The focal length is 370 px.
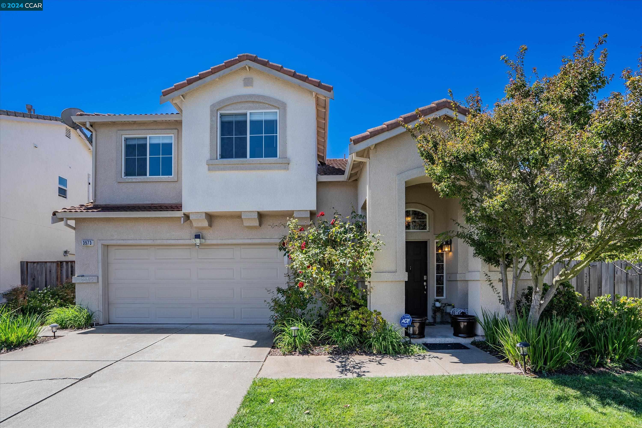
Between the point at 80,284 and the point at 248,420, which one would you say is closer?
the point at 248,420

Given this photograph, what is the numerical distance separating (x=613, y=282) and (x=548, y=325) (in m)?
4.35

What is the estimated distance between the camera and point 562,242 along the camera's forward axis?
628cm

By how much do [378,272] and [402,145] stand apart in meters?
2.97

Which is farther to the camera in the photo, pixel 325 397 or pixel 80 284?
pixel 80 284

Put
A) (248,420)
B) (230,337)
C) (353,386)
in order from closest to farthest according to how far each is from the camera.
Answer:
(248,420) < (353,386) < (230,337)

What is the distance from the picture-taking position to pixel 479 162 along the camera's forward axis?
6230 mm

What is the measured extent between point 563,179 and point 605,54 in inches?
90.3

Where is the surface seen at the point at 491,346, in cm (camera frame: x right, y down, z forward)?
(333, 257, 714)

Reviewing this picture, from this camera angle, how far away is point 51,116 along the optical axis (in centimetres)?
1438

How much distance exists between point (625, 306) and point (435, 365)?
4.89 metres

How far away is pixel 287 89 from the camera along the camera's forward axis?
994 centimetres

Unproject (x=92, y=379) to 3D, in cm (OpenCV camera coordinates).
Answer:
(-375, 271, 601)

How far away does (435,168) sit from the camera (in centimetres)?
692

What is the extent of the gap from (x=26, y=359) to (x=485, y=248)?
9367 mm

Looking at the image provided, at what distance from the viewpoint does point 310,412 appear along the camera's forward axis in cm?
464

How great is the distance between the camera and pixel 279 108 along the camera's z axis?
391 inches

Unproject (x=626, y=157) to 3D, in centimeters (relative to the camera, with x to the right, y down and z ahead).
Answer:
(429, -80, 515)

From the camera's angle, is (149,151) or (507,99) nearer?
(507,99)

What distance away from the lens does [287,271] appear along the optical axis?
34.0 feet

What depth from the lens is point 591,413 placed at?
4.65 m

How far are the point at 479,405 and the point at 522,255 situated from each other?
310 cm

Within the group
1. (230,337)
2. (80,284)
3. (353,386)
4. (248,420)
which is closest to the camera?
(248,420)
